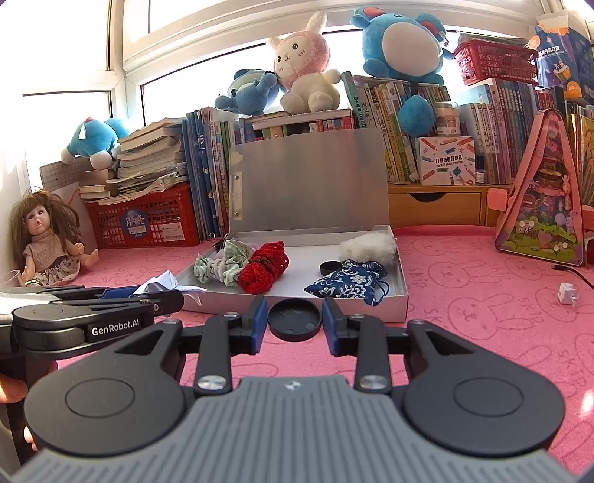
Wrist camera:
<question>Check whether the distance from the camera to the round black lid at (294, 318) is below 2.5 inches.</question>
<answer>No</answer>
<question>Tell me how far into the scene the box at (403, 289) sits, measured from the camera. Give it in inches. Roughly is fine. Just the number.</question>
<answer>11</answer>
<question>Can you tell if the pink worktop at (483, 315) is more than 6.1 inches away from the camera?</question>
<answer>Yes</answer>
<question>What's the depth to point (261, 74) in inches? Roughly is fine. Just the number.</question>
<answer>22</answer>
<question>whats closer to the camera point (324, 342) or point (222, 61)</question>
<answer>point (324, 342)</answer>
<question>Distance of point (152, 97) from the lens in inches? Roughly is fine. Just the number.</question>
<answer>30</answer>
